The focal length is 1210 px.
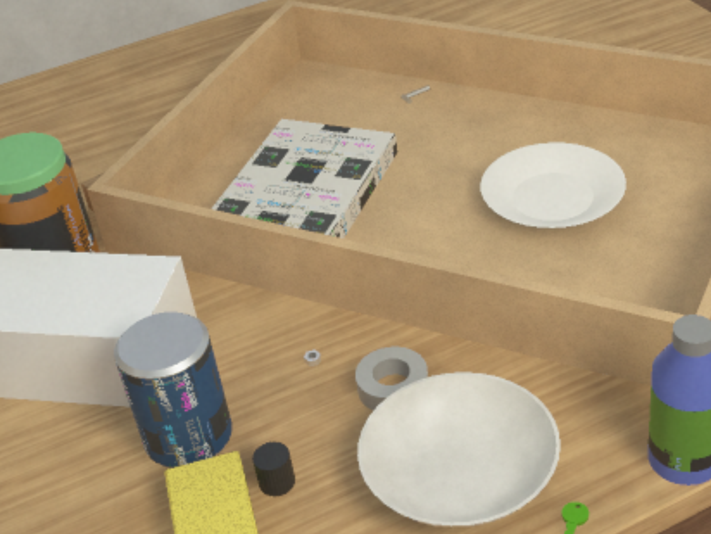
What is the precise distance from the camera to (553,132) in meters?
1.294

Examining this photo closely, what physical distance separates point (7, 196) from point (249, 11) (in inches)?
23.28

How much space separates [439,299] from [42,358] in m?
0.340

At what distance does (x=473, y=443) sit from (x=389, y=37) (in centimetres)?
59.2

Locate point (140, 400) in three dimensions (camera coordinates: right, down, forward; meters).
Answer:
(-0.165, 0.102, 0.941)

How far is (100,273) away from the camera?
1.064 metres

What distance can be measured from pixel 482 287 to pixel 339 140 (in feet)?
1.085

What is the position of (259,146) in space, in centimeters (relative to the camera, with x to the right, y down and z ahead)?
(-10.5, -13.3, 133.9)

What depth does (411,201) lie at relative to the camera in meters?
1.227

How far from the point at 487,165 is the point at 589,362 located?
1.036 ft

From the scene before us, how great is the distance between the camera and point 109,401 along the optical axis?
1051 millimetres

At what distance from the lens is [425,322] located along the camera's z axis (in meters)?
1.076

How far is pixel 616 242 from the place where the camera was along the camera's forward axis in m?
1.139

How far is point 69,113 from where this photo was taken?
1.446m

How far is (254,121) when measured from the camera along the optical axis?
137.9cm

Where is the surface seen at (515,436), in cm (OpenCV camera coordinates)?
(12.7, 13.4, 95.9)

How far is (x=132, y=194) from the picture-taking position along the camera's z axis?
1167 mm
